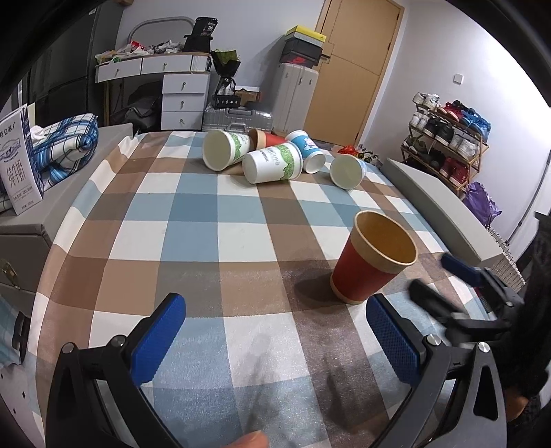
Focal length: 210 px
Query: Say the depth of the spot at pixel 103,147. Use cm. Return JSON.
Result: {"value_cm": 26.1}
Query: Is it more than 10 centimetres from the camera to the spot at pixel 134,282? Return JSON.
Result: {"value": true}
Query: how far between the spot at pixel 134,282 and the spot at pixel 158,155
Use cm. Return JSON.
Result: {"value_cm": 29.3}
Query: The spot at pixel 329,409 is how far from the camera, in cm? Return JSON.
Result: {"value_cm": 12.7}
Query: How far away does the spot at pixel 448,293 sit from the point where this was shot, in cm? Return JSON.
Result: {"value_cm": 26.1}
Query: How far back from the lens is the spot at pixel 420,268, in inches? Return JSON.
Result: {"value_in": 11.4}
